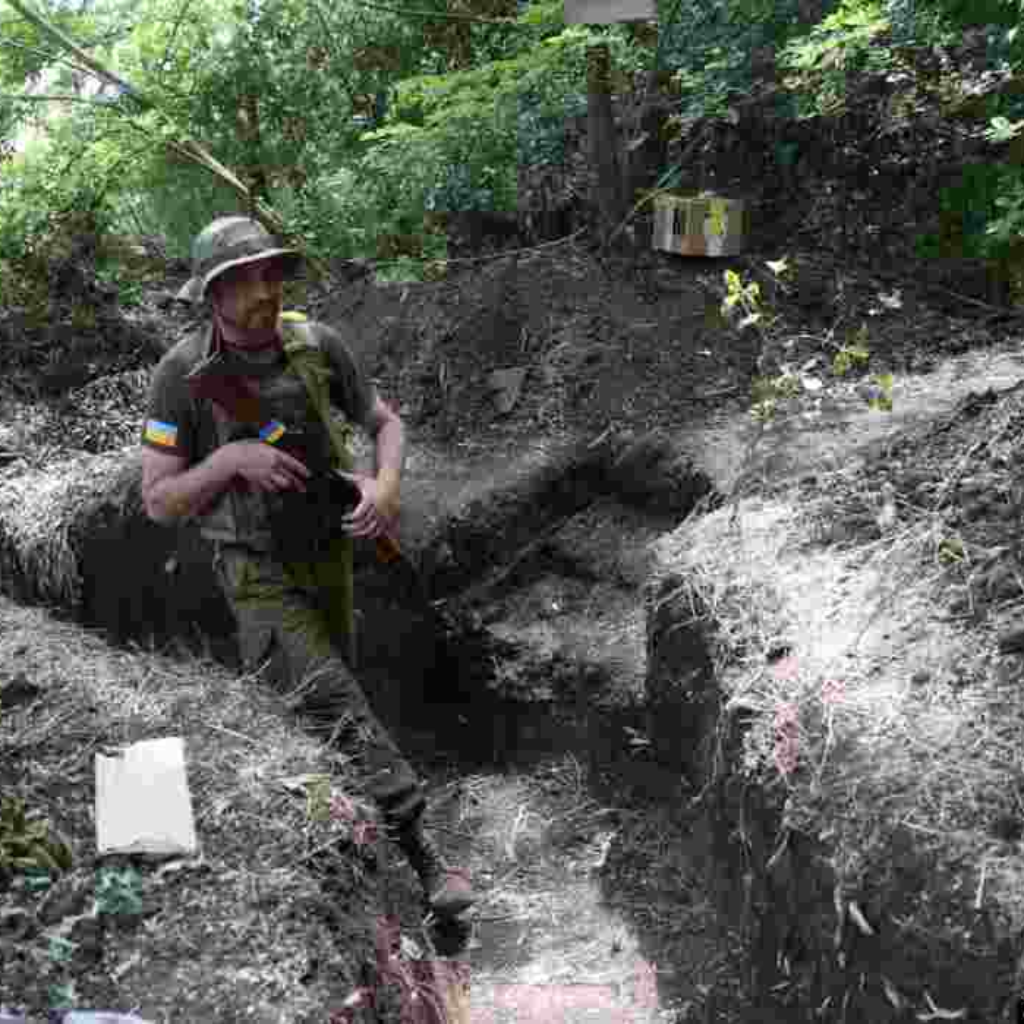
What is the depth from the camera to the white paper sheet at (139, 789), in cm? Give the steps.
Edges: (145, 739), (145, 856)
True size across the line of sight ≈ 30.1 cm
Apparent size = 856 - 739 = 117 px
Focal length ≈ 1320 px
Distance = focal length × true size / apparent size = 1320 × 30.1 / 117 = 339.6 cm
